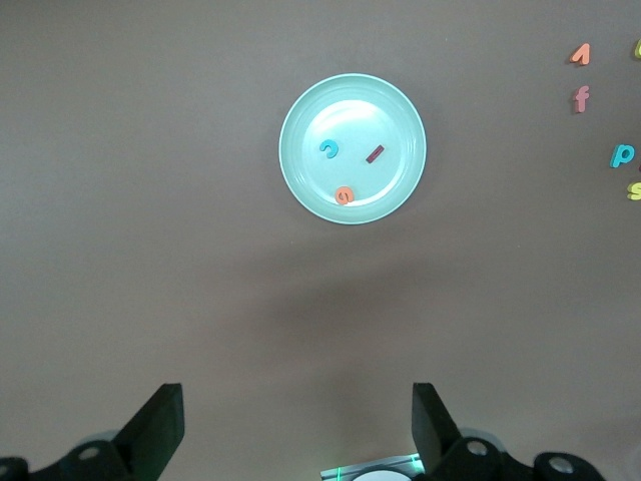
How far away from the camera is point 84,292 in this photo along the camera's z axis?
59.6 centimetres

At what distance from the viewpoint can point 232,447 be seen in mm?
659

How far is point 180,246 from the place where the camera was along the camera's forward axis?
1.896 ft

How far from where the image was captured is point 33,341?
24.27 inches

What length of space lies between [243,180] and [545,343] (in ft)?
1.733

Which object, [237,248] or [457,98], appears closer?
[457,98]

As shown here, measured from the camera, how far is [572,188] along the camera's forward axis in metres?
0.553

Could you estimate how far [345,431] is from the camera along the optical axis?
648mm

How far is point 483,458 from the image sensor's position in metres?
0.100

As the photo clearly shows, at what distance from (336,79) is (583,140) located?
0.355m

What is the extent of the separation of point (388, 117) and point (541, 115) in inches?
8.36

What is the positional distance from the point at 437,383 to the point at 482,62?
481 mm

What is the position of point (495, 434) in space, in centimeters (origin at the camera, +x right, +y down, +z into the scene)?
(28.8, 31.8, 64.6)

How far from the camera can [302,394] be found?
2.077 ft

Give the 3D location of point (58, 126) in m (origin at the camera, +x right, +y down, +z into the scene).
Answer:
(-0.372, -0.166, 0.539)

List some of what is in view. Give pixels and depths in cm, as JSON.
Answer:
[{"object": "green plate", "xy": [392, 111], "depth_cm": 52.2}]

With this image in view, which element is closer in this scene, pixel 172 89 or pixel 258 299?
pixel 172 89
